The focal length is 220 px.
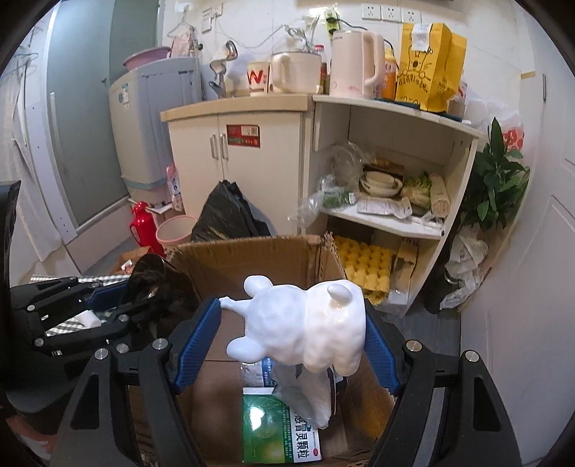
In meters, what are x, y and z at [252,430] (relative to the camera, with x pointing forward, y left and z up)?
(0.160, 0.035, -0.189)

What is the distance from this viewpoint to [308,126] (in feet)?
1.893

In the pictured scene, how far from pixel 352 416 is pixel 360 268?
28.14 inches

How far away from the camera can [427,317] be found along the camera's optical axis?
84.0 cm

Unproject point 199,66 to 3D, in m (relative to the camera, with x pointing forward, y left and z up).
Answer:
(0.887, 0.495, 0.987)

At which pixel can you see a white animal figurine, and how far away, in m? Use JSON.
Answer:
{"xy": [306, 323], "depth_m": 0.096}

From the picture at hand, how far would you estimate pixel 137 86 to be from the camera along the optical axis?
0.661 m

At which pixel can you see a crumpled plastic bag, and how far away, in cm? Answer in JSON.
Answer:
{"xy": [306, 392], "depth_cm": 14.4}

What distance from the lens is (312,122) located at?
57.3 centimetres

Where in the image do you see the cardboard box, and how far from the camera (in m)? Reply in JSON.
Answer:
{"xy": [252, 262], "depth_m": 0.314}

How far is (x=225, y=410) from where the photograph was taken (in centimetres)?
23.0

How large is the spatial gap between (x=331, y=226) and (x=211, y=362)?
86.5 cm

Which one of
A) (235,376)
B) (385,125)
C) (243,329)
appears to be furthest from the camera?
(385,125)

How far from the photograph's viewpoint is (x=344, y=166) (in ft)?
2.368

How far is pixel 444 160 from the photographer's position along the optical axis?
2.336 feet

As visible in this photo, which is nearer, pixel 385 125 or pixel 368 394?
pixel 368 394

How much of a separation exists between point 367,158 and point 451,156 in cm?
35.1

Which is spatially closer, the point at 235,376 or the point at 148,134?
the point at 235,376

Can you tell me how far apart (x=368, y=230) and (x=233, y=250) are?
85.7 cm

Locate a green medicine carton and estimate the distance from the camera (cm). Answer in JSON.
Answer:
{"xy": [277, 431], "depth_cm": 15.9}

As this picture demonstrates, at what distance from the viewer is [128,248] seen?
4.093 feet
